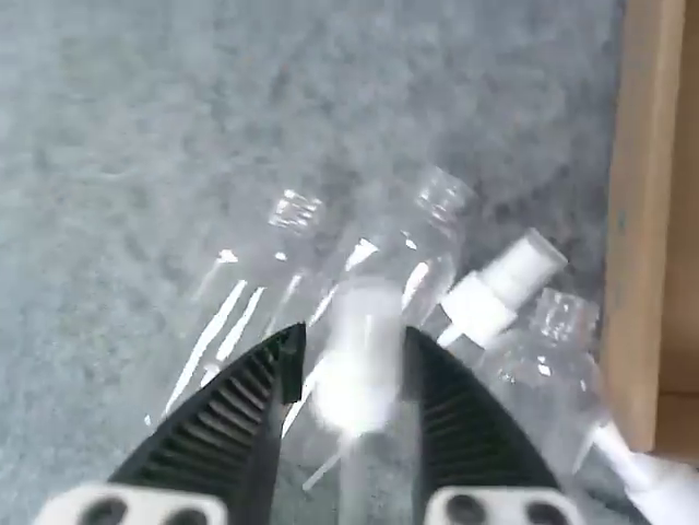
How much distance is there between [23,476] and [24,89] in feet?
0.705

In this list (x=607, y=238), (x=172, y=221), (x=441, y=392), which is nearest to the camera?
(x=441, y=392)

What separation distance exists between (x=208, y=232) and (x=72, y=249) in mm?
82

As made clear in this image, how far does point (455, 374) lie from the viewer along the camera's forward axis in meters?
0.114

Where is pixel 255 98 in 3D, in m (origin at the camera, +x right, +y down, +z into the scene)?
(-0.047, -0.074, 0.222)

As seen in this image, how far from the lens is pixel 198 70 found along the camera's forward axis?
0.758ft

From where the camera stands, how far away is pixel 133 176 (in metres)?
0.244

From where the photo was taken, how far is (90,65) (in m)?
0.251

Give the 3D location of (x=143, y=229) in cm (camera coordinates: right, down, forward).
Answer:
(-10.6, -1.7, 24.3)

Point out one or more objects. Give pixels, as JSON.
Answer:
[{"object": "brown cardboard box", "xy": [646, 196]}]

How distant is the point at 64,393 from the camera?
263 millimetres

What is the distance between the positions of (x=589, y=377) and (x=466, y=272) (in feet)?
0.191

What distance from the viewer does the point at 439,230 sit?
19.8cm

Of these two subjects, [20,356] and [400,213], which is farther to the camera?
[20,356]

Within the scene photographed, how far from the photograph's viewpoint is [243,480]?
83mm

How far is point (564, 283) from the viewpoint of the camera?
185 mm

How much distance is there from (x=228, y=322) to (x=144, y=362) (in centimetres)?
5.3
